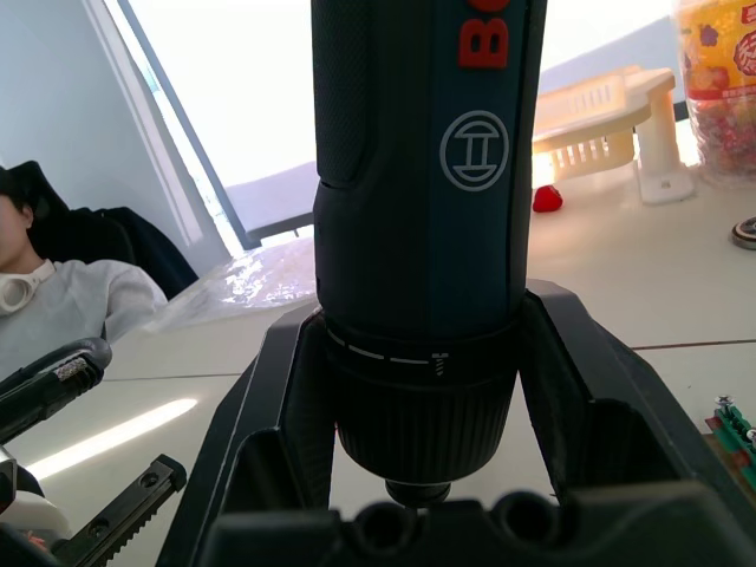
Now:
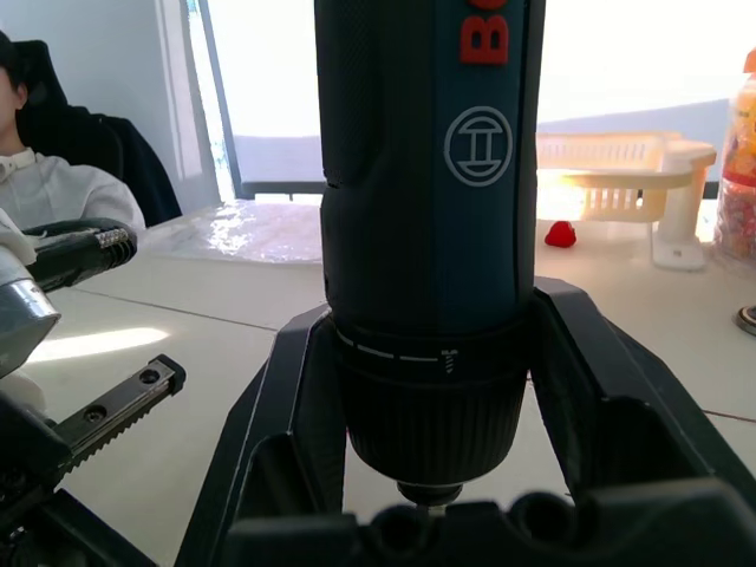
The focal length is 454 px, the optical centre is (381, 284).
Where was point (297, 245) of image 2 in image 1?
[301, 280]
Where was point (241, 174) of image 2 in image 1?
[243, 224]
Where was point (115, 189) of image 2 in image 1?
[131, 274]
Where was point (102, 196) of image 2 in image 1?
[121, 284]
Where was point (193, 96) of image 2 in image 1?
[178, 167]
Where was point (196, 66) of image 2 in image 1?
[173, 139]
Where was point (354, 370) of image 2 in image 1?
on the gripper
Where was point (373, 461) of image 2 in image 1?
on the gripper
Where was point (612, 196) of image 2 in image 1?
[581, 149]
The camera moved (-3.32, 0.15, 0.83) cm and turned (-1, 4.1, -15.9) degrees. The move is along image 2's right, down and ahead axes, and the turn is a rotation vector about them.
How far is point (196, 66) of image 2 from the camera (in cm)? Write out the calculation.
In image 1: (173, 139)
Lens distortion: small
Without the rotation = (173, 139) rotated by (1, -4.1, 15.9) degrees = (183, 67)
Parallax in x = 183 − 196 = -13 px
Pixels from centre = 183 − 381 = -198 px
Depth = (focal length × move right − pixels from centre × move ahead) ÷ parallax = (454 × (-3.32) − (-198) × 0.83) ÷ (-13) = (-1507.28 − (-164.34)) ÷ (-13) = -1342.94 ÷ (-13) = 103.3 cm
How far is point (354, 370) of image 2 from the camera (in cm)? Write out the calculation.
In image 1: it moves with the camera, so can't triangulate
Depth by eye ≈ 8.4 cm
